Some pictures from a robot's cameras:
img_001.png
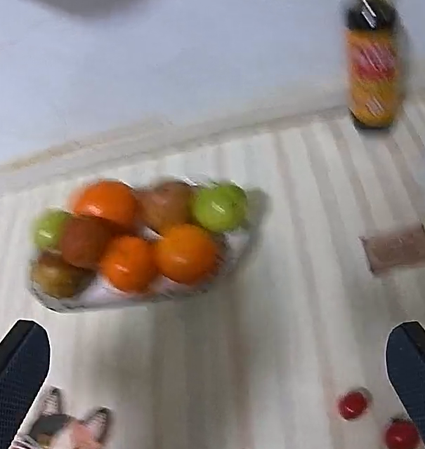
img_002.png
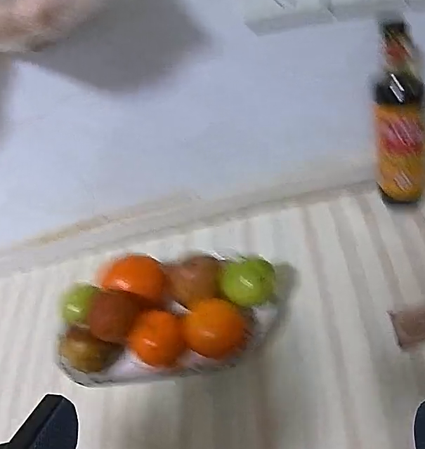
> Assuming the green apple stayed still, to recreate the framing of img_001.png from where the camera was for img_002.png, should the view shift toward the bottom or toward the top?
Toward the bottom
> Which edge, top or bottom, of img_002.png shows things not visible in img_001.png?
Top
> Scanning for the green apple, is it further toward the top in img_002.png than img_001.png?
No
